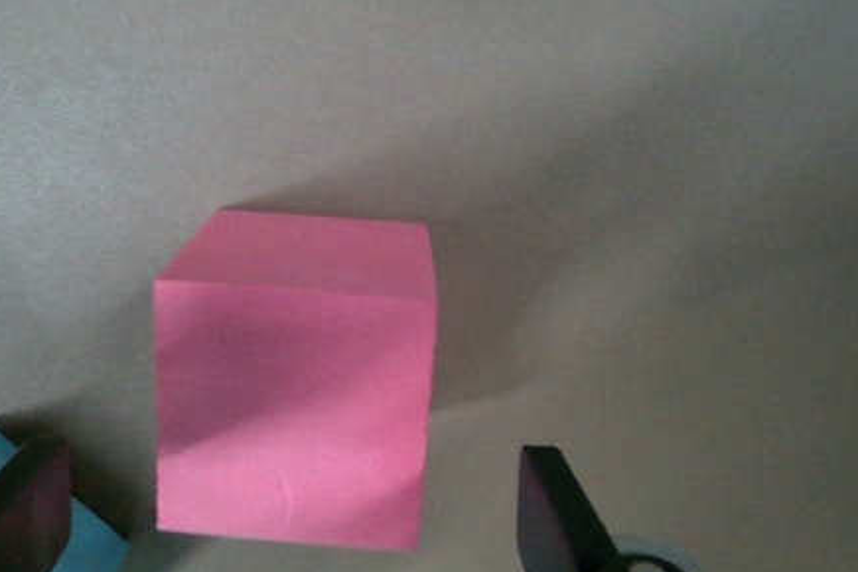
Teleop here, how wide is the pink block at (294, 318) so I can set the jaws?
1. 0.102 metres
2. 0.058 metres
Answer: 2. 0.058 metres
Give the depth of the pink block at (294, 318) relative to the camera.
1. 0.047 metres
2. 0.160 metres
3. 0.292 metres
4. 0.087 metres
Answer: 2. 0.160 metres
